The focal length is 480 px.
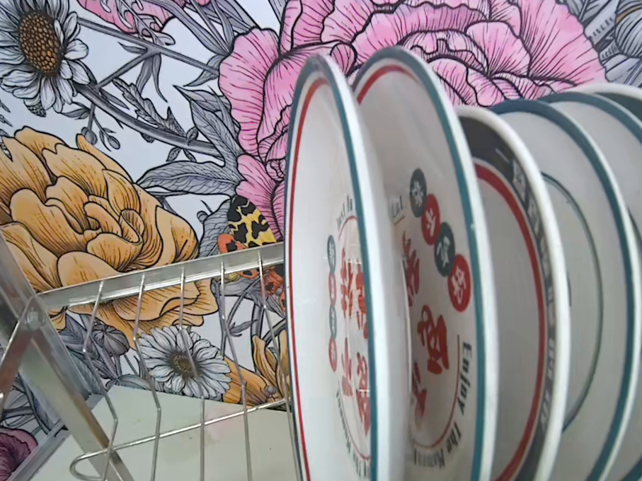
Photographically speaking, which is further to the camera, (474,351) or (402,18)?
(402,18)

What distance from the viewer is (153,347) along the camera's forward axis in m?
0.66

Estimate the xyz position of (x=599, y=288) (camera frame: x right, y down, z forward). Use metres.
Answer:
(0.086, 0.014, 0.133)

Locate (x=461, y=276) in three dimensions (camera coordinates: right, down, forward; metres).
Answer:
(0.036, 0.009, 0.114)

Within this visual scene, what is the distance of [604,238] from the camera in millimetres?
135

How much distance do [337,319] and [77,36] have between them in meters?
0.39

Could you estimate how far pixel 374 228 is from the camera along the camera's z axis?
0.355ft

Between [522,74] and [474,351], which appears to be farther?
[522,74]

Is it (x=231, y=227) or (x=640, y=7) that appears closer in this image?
(x=640, y=7)

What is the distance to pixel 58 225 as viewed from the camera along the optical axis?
0.60 metres

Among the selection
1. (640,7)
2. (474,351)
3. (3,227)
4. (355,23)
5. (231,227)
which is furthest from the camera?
(3,227)

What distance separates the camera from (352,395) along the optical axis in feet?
0.62

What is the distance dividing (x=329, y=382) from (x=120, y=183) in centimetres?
39.5

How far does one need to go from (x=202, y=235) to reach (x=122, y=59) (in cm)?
16.5

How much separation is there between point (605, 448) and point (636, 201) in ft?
0.25

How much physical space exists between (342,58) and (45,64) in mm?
278

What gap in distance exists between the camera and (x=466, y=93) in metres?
0.38

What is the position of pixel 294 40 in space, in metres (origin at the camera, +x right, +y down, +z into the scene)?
(-0.017, -0.148, 0.406)

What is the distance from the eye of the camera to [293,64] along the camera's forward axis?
416mm

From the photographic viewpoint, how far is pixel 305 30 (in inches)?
15.71

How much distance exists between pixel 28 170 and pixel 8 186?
39 millimetres

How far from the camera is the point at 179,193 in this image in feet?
1.71

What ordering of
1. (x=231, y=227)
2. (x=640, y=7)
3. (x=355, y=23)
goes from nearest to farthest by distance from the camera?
(x=640, y=7)
(x=355, y=23)
(x=231, y=227)
